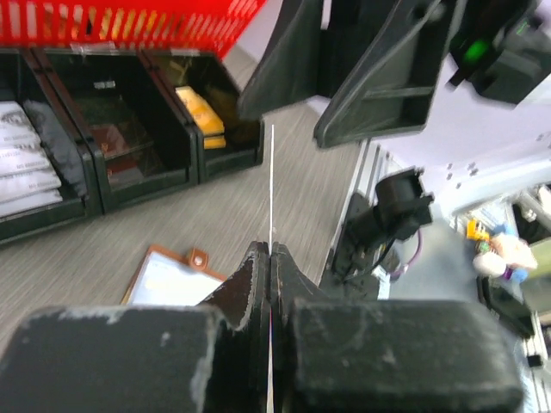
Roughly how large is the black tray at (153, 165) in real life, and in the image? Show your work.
Real span ≈ 18.0 cm
Opposite edges: (96, 52), (159, 196)
Apparent span = √((159 − 96)² + (196 − 52)²) = 157 px
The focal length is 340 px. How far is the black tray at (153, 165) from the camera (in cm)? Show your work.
Depth = focal length × real span ÷ apparent span = 340 × 18.0 ÷ 157 = 39.0 cm
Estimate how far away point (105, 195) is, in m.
0.334
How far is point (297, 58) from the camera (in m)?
0.223
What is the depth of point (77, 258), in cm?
33.4
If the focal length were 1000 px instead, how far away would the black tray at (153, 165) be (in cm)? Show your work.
Depth = focal length × real span ÷ apparent span = 1000 × 18.0 ÷ 157 = 114.6 cm
